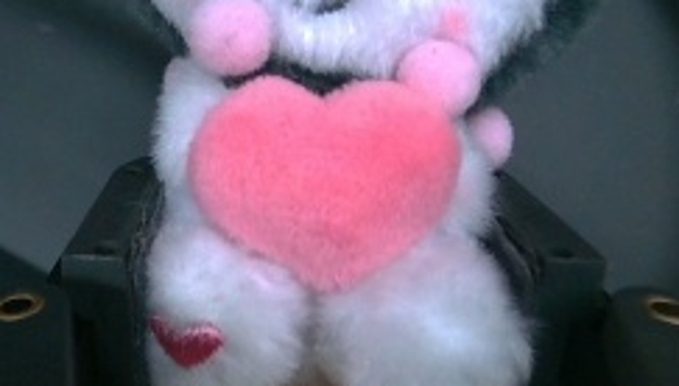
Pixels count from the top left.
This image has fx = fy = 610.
Along the viewing direction, how far away is the surface at <104, 102> (millimeters)? A rough figure will do. Return JSON. Answer: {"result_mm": 131}
Along the viewing direction, how far away is the surface at <523, 127> (millimeters)? A rough figure will do. Return JSON. Answer: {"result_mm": 144}
Along the viewing direction, how far away is the surface at <468, 267> (millimeters)? A rough figure will do. Return JSON. Answer: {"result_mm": 75}
